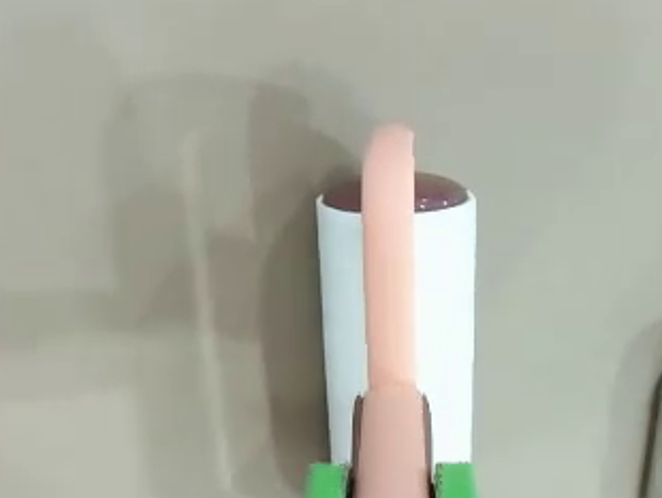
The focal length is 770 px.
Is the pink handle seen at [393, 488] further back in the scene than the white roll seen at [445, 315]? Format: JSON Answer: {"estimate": false}
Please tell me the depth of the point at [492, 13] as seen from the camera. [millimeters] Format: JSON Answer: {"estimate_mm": 269}
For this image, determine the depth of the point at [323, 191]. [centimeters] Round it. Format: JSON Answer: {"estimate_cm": 23}
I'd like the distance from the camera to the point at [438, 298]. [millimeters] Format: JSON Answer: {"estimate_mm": 189}
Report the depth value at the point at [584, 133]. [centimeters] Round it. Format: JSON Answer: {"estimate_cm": 33}
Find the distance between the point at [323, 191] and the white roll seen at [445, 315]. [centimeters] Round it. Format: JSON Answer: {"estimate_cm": 6}
